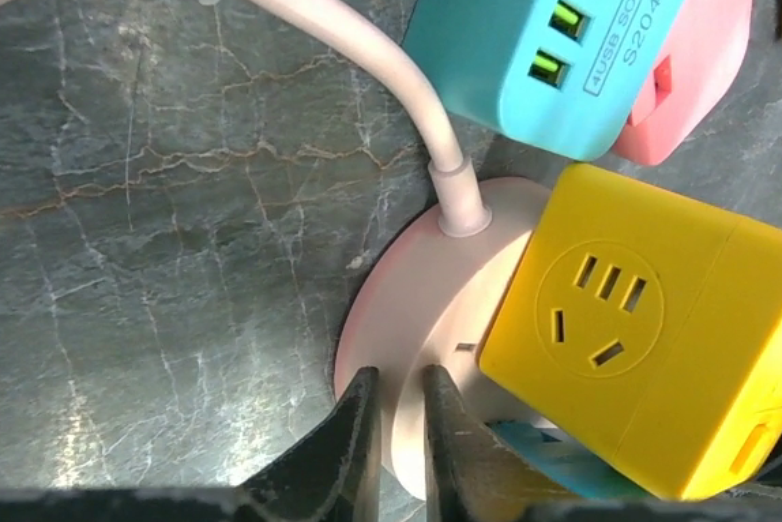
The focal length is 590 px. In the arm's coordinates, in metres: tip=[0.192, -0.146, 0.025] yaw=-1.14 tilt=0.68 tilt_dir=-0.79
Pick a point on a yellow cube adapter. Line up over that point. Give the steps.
Yellow cube adapter: at (677, 308)
Where the gripper would land: (361, 340)
Error right in the picture ~ 0.037 m
Error up in the picture ~ 0.031 m
Picture right, in the arm's axes = (cos(yaw), sin(yaw)) = (cos(-1.14), sin(-1.14)) = (0.418, -0.909)
Picture up, in the arm's axes = (-sin(yaw), cos(yaw)) = (0.909, 0.418)
Move = error right * picture right + error up * picture up = 0.037 * (0.418, -0.909) + 0.031 * (0.909, 0.418) = (0.044, -0.021) m
Goal = tip + move = (0.192, -0.146) + (0.044, -0.021) = (0.236, -0.167) m
Distance to move = sqrt(0.044**2 + (-0.021)**2) = 0.049 m
Already lined up (within 0.02 m)? 0.049 >= 0.02, so no
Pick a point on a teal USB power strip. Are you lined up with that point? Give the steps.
Teal USB power strip: at (533, 45)
Where the gripper would land: (361, 340)
Error right in the picture ~ 0.026 m
Error up in the picture ~ 0.076 m
Picture right, in the arm's axes = (cos(yaw), sin(yaw)) = (cos(-1.14), sin(-1.14)) = (0.418, -0.909)
Picture up, in the arm's axes = (-sin(yaw), cos(yaw)) = (0.909, 0.418)
Move = error right * picture right + error up * picture up = 0.026 * (0.418, -0.909) + 0.076 * (0.909, 0.418) = (0.080, 0.008) m
Goal = tip + move = (0.192, -0.146) + (0.080, 0.008) = (0.272, -0.138) m
Distance to move = sqrt(0.080**2 + 0.008**2) = 0.080 m
Lined up (within 0.02 m)? 0.080 >= 0.02, so no
